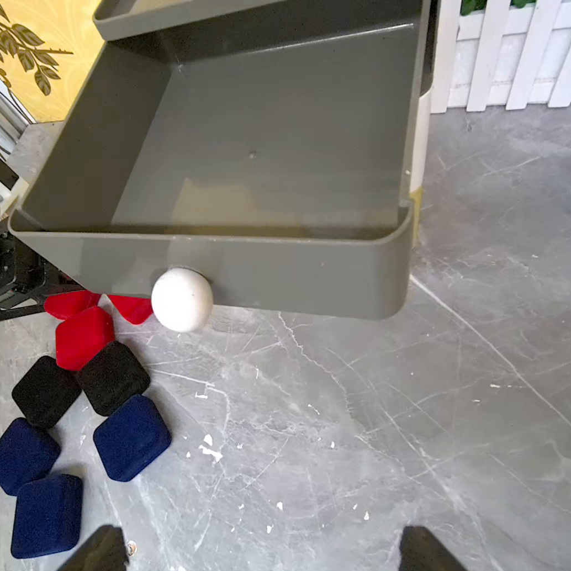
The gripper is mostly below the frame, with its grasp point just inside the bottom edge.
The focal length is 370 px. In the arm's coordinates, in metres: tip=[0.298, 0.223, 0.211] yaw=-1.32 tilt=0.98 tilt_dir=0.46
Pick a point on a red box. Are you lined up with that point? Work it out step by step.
Red box: at (86, 329)
Where the gripper would land if lowered vertically: (340, 547)
Offset right in the picture ≈ -0.246 m
Offset up in the picture ≈ 0.187 m
Picture right, in the arm's axes = (cos(yaw), sin(yaw)) = (cos(-1.32), sin(-1.32)) = (0.248, -0.969)
Picture up, in the arm's axes = (-sin(yaw), cos(yaw)) = (0.969, 0.248)
Move = offset right × picture right + offset up × picture up = -0.246 × (0.248, -0.969) + 0.187 × (0.969, 0.248) = (0.120, 0.285) m
New position = tip + move = (0.298, 0.223) + (0.120, 0.285) = (0.418, 0.508) m
Distance to move = √(0.120² + 0.285²) = 0.309 m
Lined up (within 0.02 m)? 0.309 ≥ 0.02, so no
